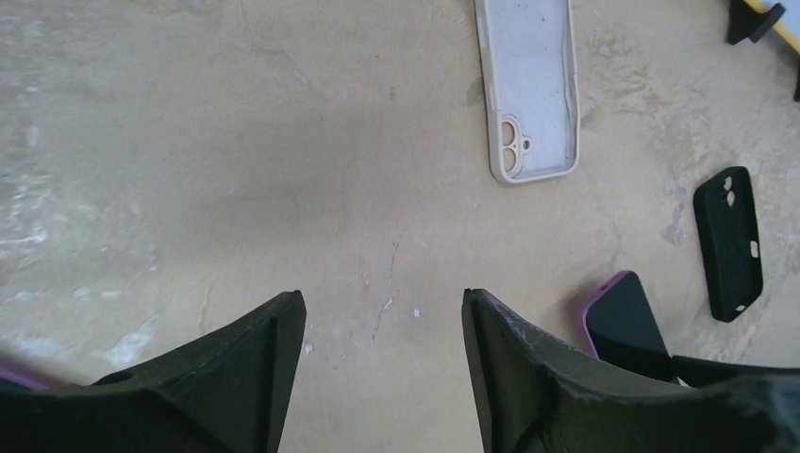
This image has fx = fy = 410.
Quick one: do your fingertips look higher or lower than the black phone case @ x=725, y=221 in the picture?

Lower

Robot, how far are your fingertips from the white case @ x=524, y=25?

0.224 m

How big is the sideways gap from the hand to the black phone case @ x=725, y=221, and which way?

Right: 0.325 m

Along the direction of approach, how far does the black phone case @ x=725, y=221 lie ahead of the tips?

0.193 m

